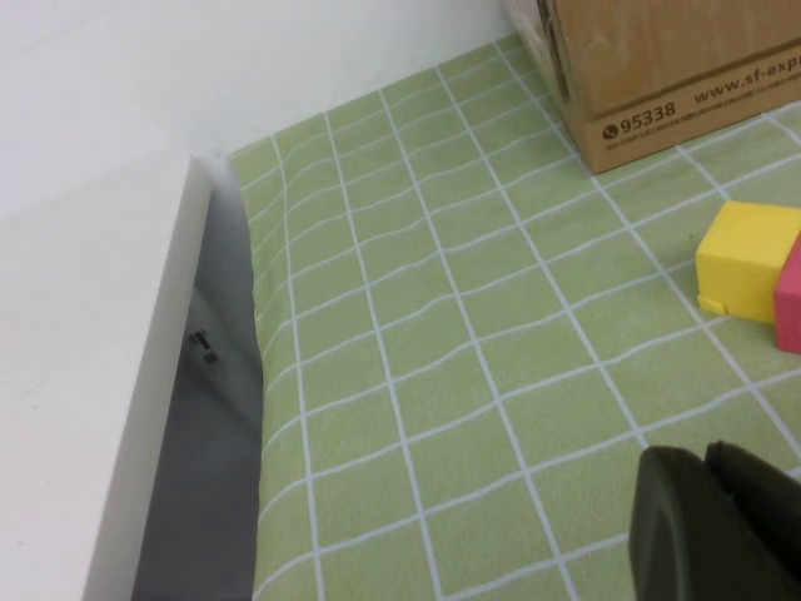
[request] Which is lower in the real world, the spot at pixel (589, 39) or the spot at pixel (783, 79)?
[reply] spot at pixel (783, 79)
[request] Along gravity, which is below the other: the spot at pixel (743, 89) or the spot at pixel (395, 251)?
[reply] spot at pixel (395, 251)
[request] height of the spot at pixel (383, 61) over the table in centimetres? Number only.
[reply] 2.0
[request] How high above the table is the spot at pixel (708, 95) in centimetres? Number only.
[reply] 3.1
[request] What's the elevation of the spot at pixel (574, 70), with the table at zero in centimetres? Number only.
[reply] 7.5
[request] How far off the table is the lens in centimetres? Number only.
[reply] 27.2
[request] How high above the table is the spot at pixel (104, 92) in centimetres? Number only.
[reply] 7.8
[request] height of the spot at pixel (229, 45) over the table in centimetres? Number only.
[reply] 7.6
